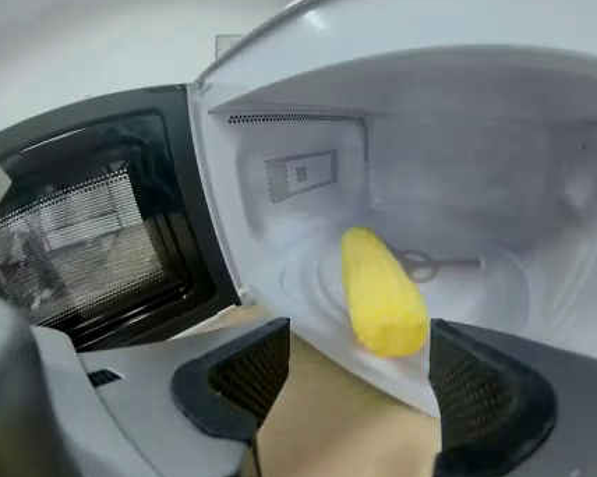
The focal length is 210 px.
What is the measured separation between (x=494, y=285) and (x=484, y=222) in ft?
0.35

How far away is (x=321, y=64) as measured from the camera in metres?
0.07

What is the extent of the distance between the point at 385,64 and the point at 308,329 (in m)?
0.20

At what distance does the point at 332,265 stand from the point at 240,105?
18.6 centimetres

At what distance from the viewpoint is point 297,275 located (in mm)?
245

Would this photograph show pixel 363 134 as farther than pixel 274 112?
Yes

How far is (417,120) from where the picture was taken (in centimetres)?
24.6

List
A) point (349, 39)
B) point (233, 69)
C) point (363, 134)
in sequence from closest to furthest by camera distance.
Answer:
1. point (349, 39)
2. point (233, 69)
3. point (363, 134)

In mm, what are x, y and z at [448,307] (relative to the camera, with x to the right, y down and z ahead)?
(136, 70, 163)

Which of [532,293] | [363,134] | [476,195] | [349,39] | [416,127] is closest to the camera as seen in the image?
[349,39]

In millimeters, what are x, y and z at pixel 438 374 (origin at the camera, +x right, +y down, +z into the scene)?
(55, 60, 69)

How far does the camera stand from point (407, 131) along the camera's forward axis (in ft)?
0.88

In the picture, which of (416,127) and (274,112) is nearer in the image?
(274,112)

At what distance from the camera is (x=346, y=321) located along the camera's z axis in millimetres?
178

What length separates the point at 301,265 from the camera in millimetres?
258

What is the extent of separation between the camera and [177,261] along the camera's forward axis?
0.21 metres

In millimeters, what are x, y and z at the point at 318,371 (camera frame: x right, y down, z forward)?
(14, 128, 189)

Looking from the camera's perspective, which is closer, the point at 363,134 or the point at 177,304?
the point at 177,304

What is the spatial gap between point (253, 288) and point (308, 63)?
0.23m

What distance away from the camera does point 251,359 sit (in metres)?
0.07

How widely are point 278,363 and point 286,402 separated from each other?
0.387 ft

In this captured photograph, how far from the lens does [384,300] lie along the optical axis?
11.7 cm

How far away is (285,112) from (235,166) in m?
0.08
